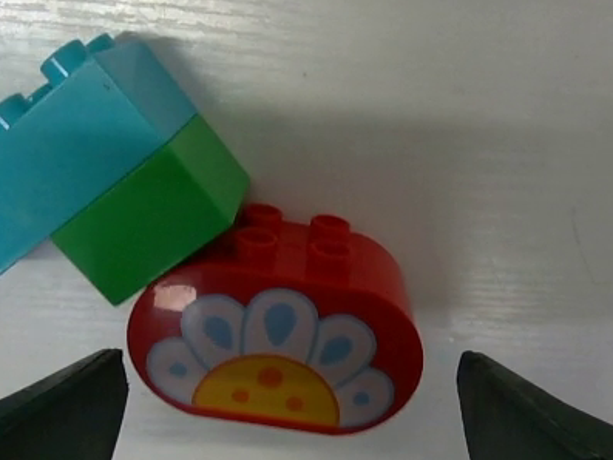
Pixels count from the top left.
the red rounded lego physical width: 5.7 cm.
the green brick - width: 1.9 cm.
est. length of the green brick: 4.0 cm.
